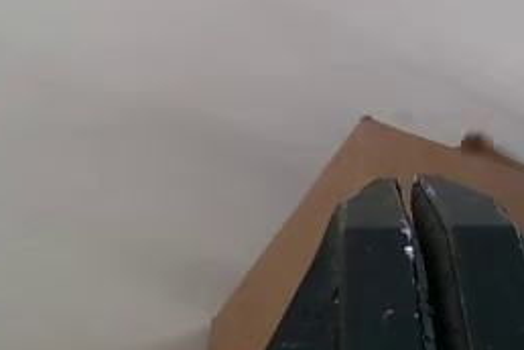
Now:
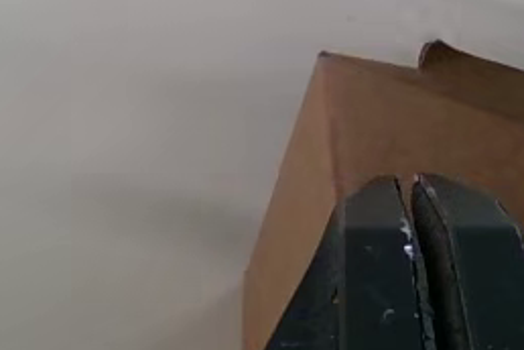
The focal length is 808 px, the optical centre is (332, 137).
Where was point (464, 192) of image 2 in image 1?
on the gripper
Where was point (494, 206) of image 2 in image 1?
on the gripper
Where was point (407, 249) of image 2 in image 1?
on the gripper
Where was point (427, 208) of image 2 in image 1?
on the gripper
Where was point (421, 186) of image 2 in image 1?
on the gripper
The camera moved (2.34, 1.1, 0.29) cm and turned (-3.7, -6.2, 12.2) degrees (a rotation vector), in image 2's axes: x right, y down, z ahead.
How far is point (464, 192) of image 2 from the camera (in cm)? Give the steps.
Match in image 1: it moves with the camera, so can't triangulate
Estimated depth ≈ 8.4 cm
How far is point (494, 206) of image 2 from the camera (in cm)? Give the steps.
Match in image 1: it moves with the camera, so can't triangulate
Estimated depth ≈ 8.0 cm
